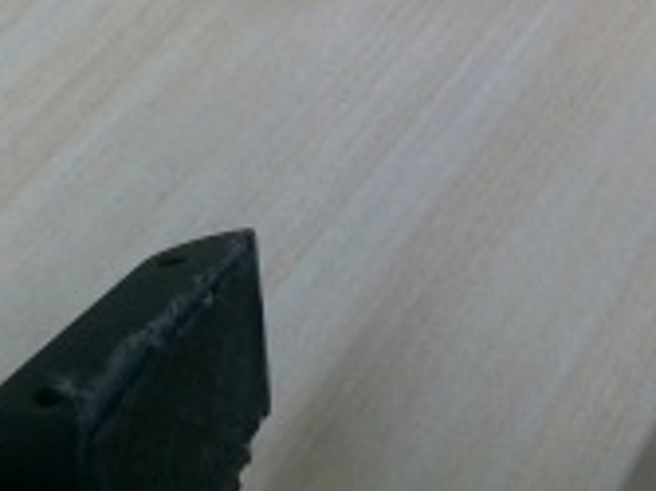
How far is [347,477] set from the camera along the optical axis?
116 mm

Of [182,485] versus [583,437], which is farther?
[583,437]

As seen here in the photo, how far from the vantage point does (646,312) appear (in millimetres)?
119

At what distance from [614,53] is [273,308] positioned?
2.73 inches

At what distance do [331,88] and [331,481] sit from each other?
0.198 ft

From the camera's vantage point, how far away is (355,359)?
12.2 centimetres

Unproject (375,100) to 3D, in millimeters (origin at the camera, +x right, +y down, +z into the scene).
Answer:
(8, -23, 137)

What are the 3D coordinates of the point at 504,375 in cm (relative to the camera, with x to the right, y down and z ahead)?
(2.5, 1.8, 11.8)

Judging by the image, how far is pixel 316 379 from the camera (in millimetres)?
121

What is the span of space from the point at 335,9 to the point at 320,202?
0.035m

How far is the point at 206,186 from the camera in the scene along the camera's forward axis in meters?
0.134

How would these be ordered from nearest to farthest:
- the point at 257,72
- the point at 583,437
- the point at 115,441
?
the point at 115,441 → the point at 583,437 → the point at 257,72

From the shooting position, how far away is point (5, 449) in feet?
0.221

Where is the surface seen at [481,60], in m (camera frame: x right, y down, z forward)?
(0.025, -0.030, 0.138)

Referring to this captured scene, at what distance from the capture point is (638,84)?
13.4 centimetres

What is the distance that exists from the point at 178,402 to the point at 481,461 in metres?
0.052

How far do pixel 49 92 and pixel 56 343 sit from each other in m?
0.078

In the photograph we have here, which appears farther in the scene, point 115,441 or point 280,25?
point 280,25

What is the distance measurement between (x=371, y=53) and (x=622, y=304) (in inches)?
2.26

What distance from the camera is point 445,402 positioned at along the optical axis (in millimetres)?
118

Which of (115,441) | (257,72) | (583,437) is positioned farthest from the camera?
(257,72)

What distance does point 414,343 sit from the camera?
12.2cm

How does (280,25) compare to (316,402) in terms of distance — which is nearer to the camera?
(316,402)
